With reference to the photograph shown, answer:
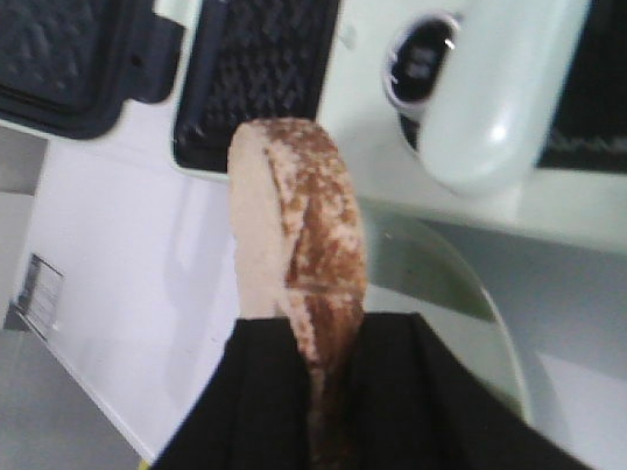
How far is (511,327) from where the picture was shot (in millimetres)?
223

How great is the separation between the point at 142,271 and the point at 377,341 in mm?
410

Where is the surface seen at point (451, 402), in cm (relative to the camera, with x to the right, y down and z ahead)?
(1.9, 2.3, 8.1)

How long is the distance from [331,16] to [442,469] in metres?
0.21

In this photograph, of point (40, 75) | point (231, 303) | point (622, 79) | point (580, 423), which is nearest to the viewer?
point (622, 79)

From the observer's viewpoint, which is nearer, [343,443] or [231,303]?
[343,443]

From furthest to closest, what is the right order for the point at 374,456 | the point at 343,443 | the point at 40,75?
1. the point at 40,75
2. the point at 343,443
3. the point at 374,456

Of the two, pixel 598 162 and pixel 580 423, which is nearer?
pixel 598 162

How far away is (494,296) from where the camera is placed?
9.04 inches

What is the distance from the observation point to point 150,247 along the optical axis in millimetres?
477

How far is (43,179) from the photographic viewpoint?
2.432ft

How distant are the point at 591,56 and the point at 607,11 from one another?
1.3 cm

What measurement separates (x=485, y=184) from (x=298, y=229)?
0.05 m

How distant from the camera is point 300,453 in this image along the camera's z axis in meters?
0.08

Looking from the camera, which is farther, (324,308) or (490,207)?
(490,207)

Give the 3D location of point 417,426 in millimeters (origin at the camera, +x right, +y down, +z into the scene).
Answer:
(15, 27, 82)

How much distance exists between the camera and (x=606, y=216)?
0.15 m

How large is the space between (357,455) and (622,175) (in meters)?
0.11

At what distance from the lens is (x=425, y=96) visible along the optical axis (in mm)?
174

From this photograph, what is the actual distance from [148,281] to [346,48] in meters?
0.30

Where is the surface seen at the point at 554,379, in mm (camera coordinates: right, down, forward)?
(86, 51, 209)

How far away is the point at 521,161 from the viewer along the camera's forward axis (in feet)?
0.43

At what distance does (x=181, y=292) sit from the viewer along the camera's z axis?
426 mm
